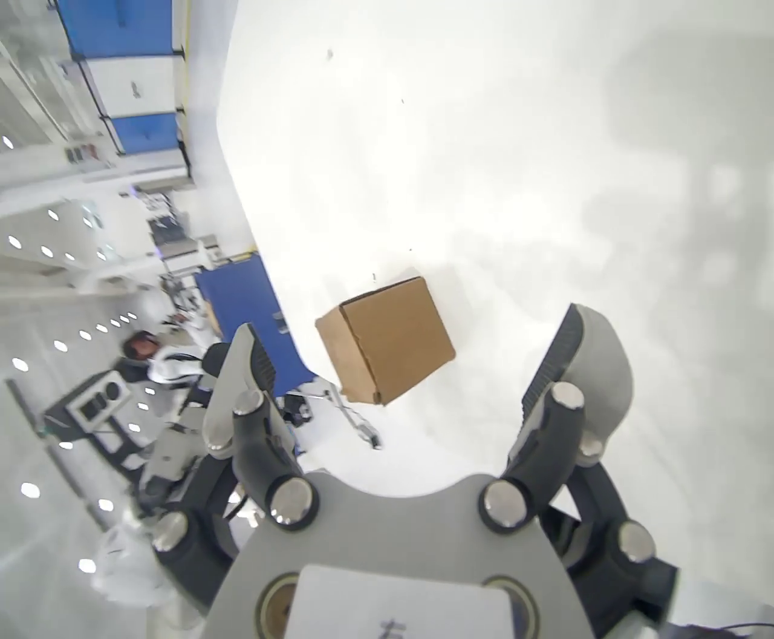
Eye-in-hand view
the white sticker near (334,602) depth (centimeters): 4.4
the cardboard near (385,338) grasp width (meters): 0.107
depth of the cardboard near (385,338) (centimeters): 23.0
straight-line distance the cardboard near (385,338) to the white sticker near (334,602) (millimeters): 188
